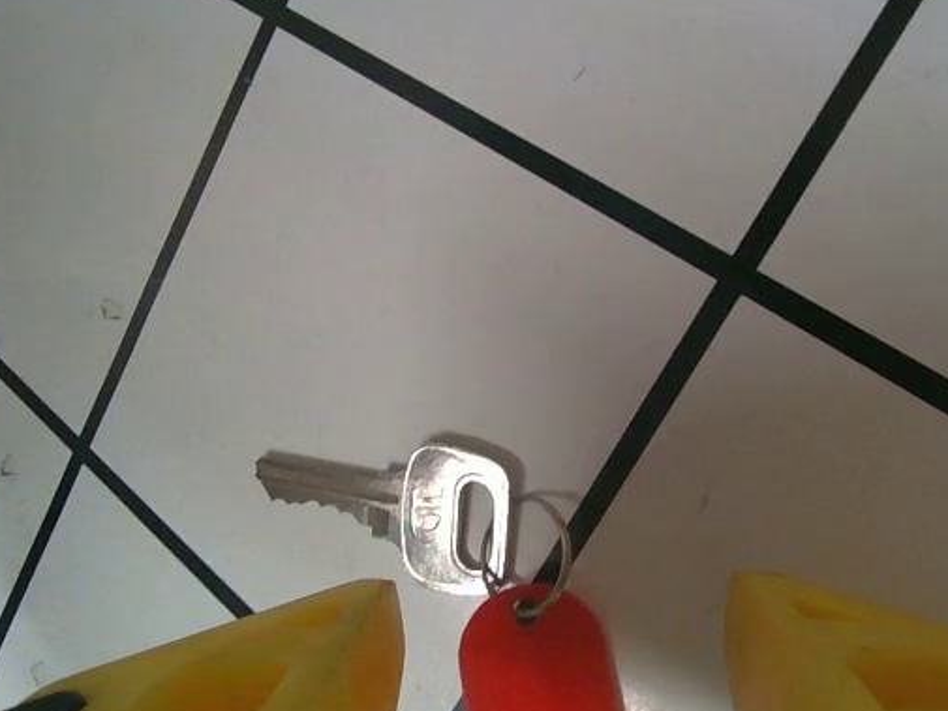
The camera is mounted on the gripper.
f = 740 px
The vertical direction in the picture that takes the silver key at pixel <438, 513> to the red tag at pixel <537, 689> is down.
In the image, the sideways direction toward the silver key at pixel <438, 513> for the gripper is left.
